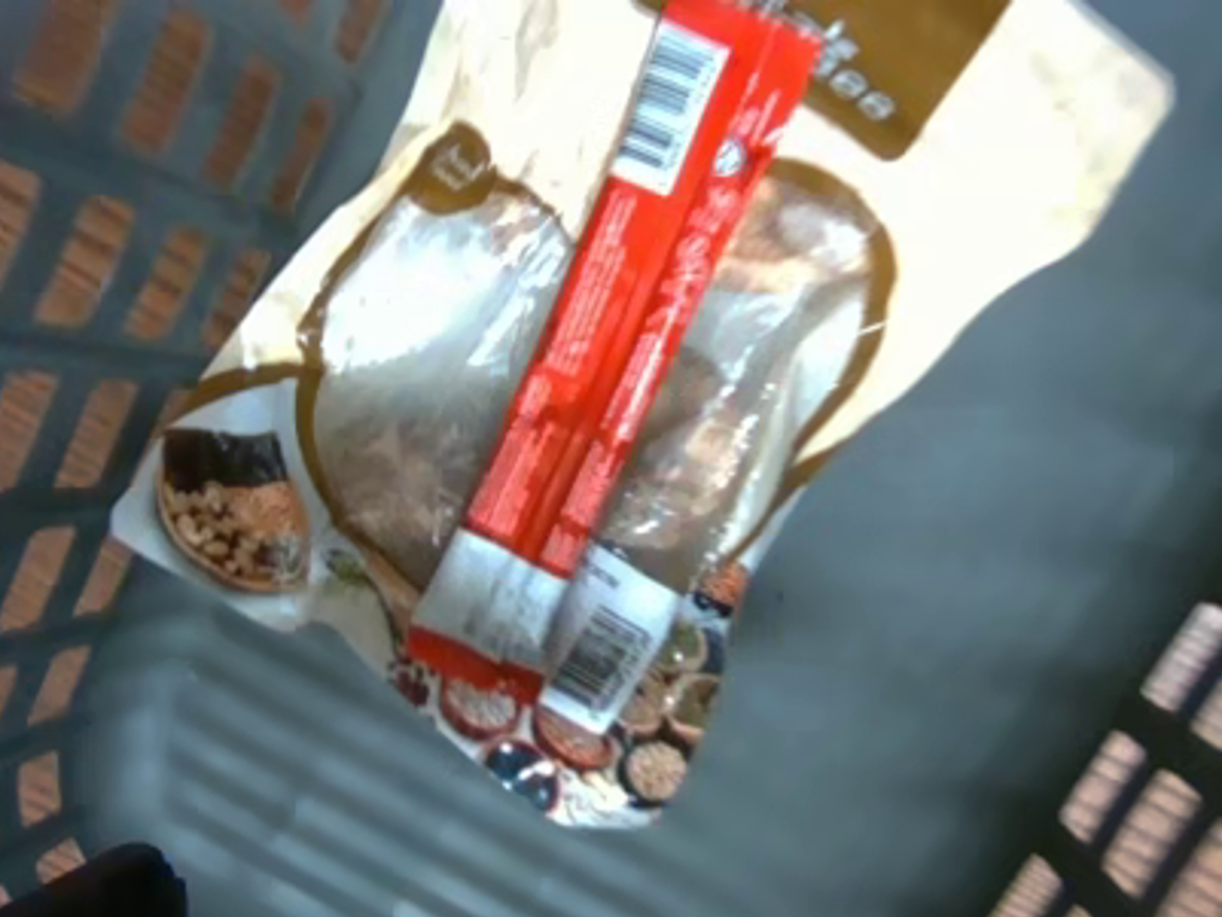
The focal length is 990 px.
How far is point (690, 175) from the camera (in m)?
0.206
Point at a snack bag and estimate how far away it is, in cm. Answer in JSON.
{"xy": [973, 123], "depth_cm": 21.6}
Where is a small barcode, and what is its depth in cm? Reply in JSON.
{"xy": [607, 653], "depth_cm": 22.7}
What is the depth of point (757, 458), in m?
0.228
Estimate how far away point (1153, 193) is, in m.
0.232
